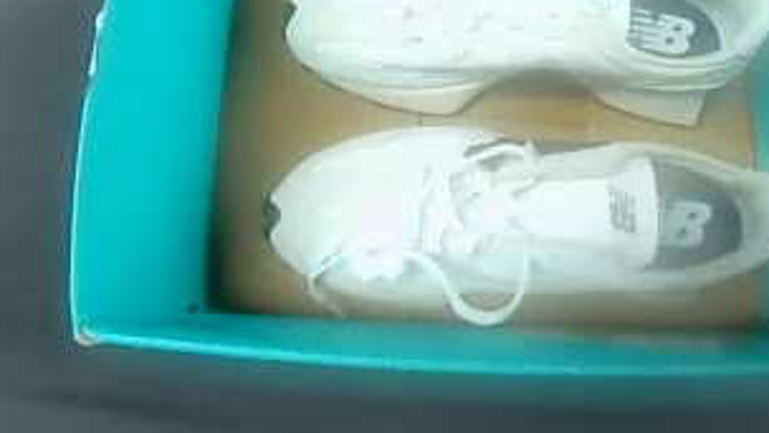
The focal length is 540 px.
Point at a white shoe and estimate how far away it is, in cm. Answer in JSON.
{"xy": [418, 216], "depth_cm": 25.8}
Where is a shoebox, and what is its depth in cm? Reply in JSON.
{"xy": [282, 115], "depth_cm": 33.7}
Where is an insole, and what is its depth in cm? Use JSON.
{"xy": [671, 26], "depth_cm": 29.1}
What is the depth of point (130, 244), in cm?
22.9
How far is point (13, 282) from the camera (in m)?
0.34
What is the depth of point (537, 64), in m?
0.27
